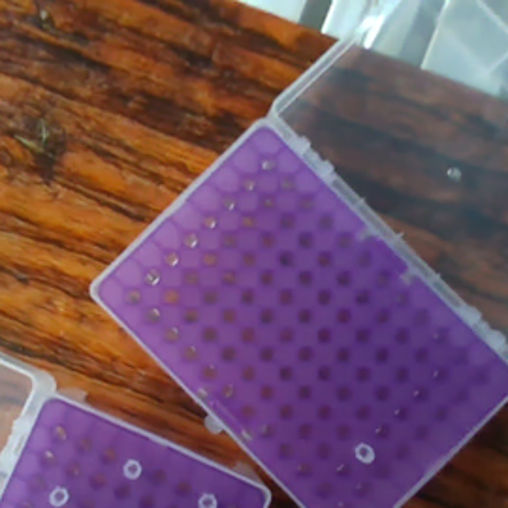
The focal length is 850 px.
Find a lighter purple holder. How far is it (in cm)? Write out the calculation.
Pixel: (285, 311)
Edge pixels: (179, 198), (439, 467)
Apparent size = sqrt((439 - 179)^2 + (467 - 198)^2) = 374 px
True size: about 12.2 cm
Distance = focal length * true size / apparent size = 850 * 12.2 / 374 = 27.7 cm
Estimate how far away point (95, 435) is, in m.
0.276
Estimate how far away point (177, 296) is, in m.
0.277
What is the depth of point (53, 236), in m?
0.321
